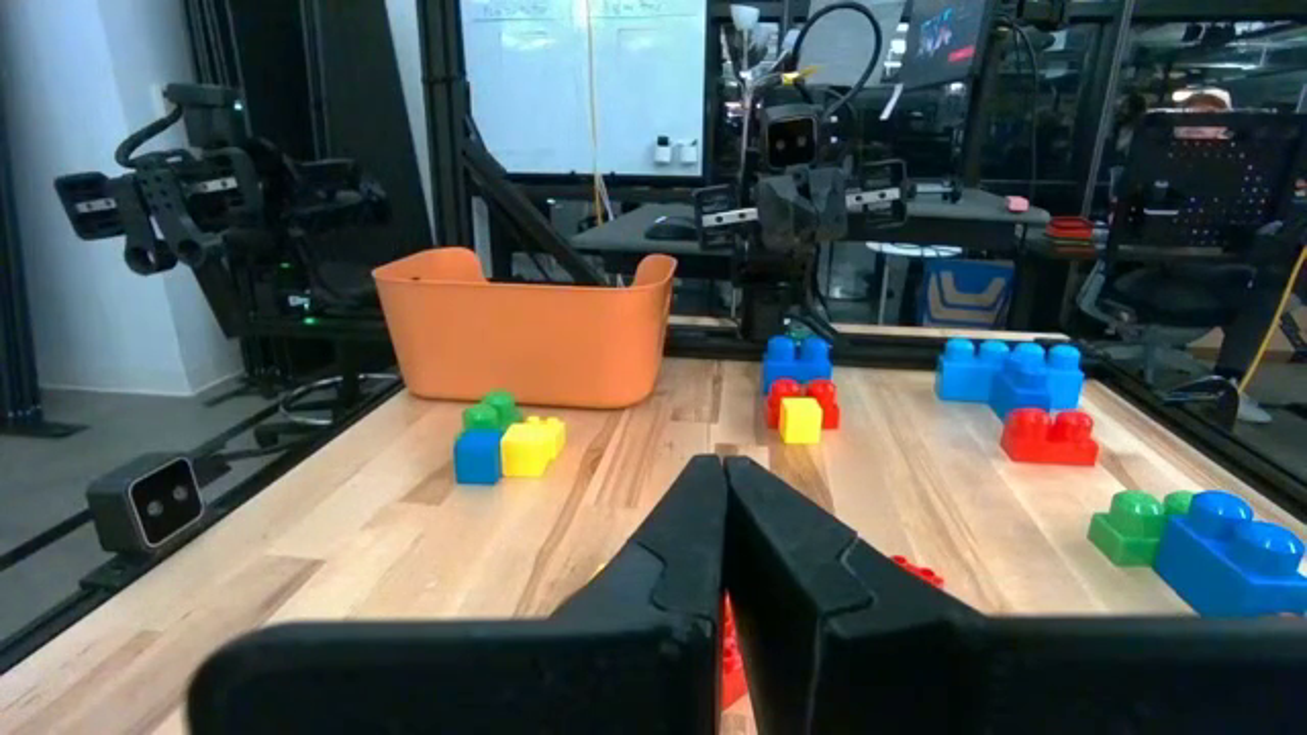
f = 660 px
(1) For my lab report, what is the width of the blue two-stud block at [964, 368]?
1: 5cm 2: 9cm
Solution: 1
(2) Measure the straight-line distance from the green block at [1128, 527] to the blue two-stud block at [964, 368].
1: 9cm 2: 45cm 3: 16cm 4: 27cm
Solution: 4
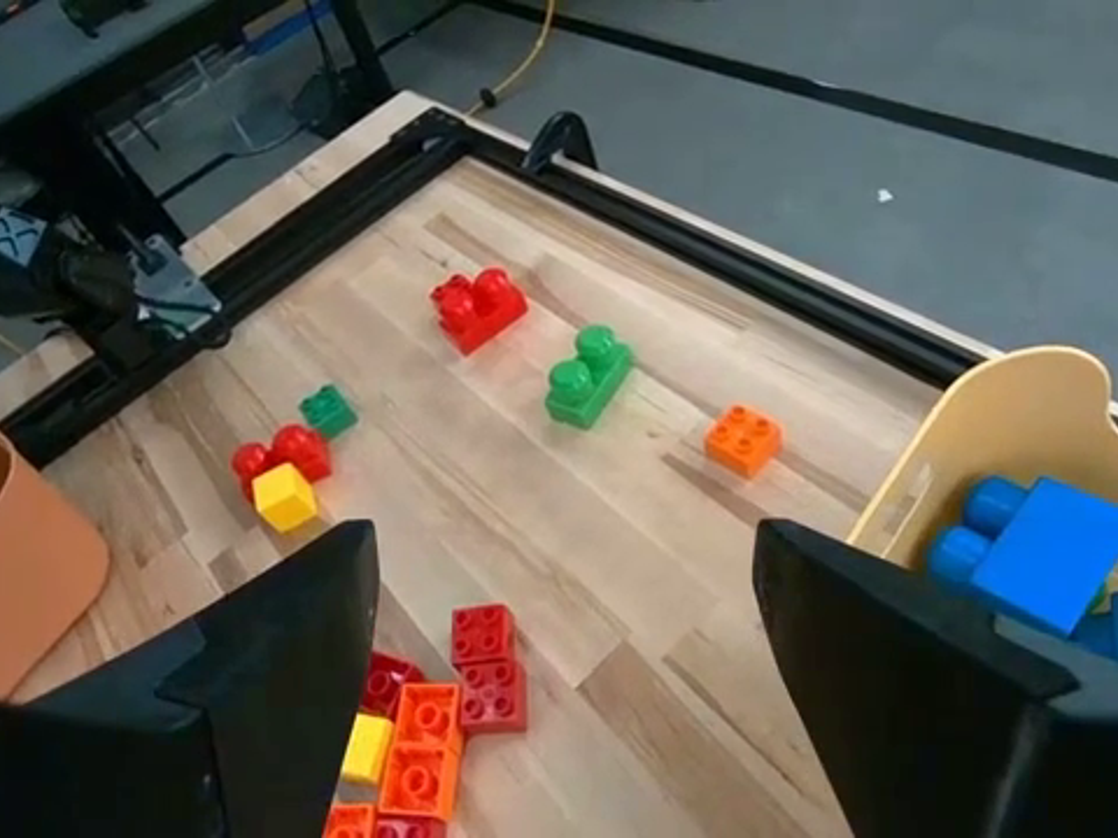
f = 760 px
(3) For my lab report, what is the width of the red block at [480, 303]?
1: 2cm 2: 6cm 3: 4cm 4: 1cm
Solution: 2
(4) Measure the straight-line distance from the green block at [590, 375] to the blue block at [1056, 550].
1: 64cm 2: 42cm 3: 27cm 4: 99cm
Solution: 3
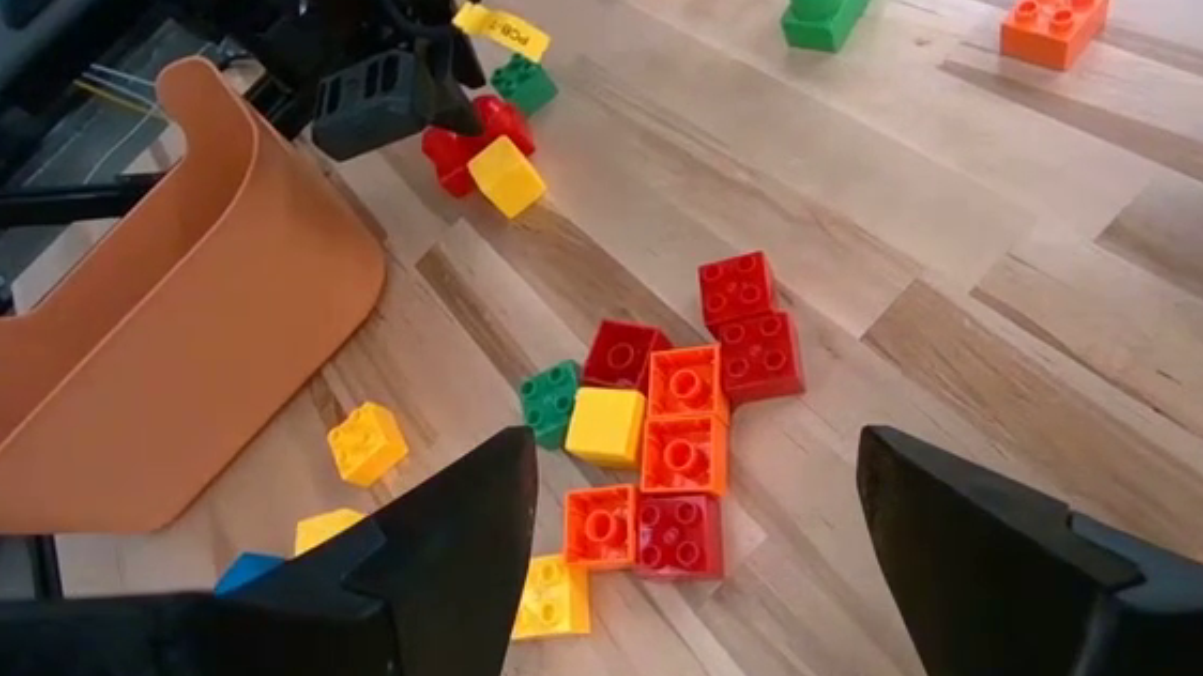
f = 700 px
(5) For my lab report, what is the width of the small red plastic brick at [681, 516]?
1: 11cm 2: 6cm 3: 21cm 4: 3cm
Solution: 4
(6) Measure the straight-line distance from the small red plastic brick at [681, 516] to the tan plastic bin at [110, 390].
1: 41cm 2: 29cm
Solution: 2
